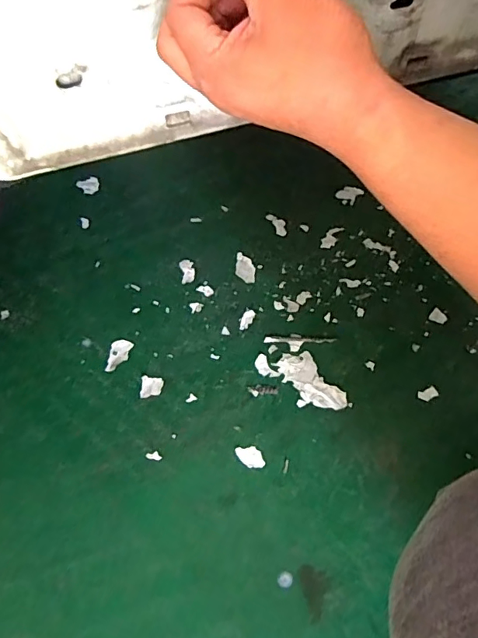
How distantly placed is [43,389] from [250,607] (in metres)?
0.382

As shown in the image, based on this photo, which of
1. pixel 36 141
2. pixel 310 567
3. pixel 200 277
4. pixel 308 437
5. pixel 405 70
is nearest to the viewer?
pixel 36 141

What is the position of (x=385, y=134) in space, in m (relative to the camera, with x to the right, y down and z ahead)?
(0.077, -0.096, 0.259)

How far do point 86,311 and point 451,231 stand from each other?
0.593 m

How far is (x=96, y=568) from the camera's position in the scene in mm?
556

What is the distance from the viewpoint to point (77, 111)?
1.268 ft

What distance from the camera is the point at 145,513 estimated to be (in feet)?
1.917

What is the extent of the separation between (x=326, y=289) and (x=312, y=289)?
0.019m

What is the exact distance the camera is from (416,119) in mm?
259

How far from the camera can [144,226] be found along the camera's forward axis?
0.823 meters

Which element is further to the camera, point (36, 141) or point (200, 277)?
point (200, 277)

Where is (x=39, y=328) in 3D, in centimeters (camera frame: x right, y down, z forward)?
(-29.2, 1.5, 73.0)

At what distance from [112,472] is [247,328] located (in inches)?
10.25

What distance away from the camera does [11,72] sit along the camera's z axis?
0.339 meters

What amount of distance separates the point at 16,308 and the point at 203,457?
369 mm

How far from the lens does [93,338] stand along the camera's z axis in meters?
0.713

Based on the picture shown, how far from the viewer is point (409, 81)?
46.5 centimetres

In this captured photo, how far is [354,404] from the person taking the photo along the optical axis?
632mm

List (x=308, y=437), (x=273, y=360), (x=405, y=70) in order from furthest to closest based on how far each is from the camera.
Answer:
(x=273, y=360)
(x=308, y=437)
(x=405, y=70)

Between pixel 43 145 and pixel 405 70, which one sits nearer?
pixel 43 145

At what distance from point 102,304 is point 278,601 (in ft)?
1.526

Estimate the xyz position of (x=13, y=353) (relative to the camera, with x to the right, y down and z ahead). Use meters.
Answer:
(-0.320, 0.050, 0.708)

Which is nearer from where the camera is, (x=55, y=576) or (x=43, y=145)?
(x=43, y=145)
